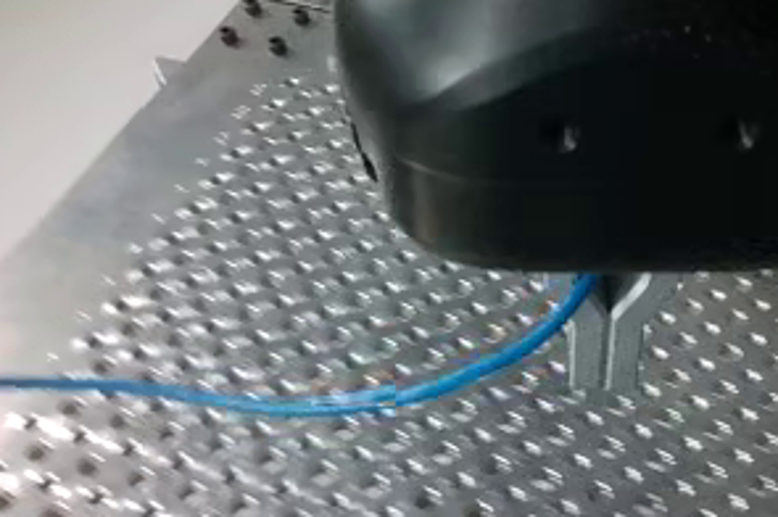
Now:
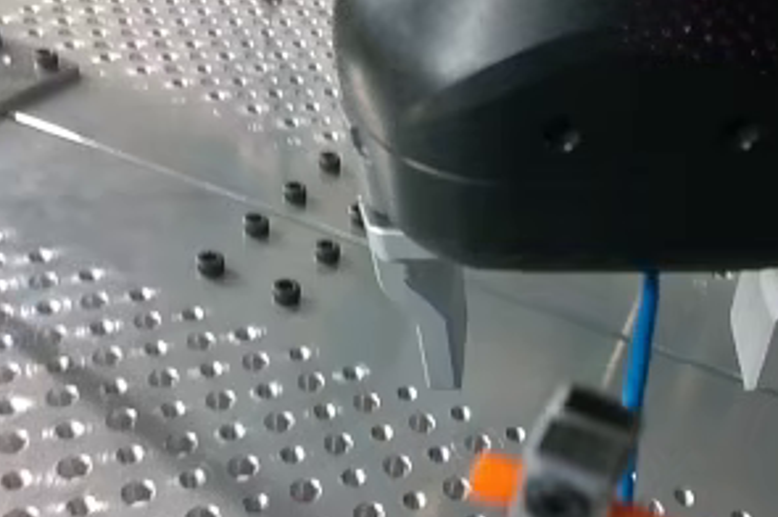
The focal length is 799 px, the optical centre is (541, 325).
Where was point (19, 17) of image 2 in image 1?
out of view
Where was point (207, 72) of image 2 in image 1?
out of view
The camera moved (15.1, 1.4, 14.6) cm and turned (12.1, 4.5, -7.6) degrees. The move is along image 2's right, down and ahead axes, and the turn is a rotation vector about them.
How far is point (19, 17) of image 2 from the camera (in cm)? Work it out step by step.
Match in image 1: out of view, so can't triangulate
Estimated depth ≈ 40.9 cm
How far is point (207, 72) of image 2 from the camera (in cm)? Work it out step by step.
Match in image 1: out of view, so can't triangulate
Estimated depth ≈ 40.9 cm
